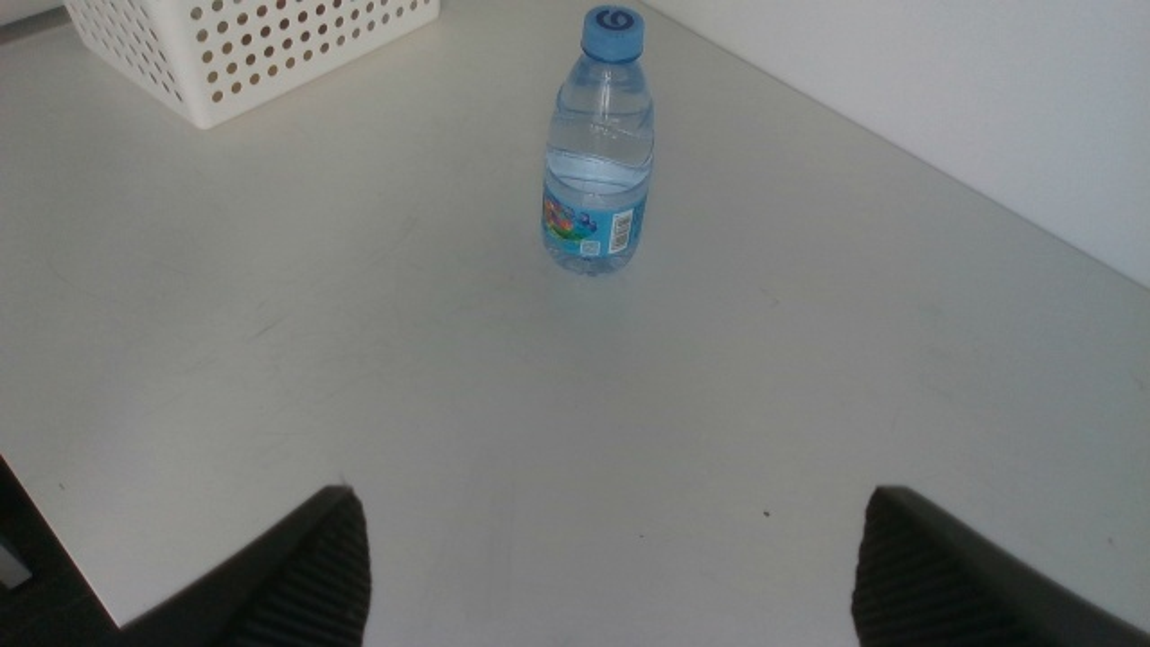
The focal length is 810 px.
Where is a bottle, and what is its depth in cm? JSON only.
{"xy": [599, 153], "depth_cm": 44.9}
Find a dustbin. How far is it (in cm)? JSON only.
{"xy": [252, 53], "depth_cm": 57.4}
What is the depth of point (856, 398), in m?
0.48
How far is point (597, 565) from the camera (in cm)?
40.3
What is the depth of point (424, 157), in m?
0.60
